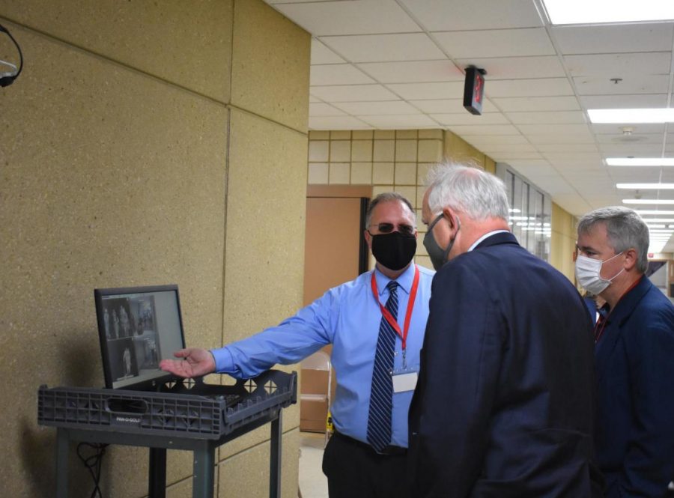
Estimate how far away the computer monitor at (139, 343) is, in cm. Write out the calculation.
Endpoints: (136, 287), (136, 386)
Actual size: about 27.1 cm
Size in the image = 386 - 287 = 99 px
Focal length: about 770 px
Depth = focal length * actual size / size in the image = 770 * 27.1 / 99 = 210.8 cm
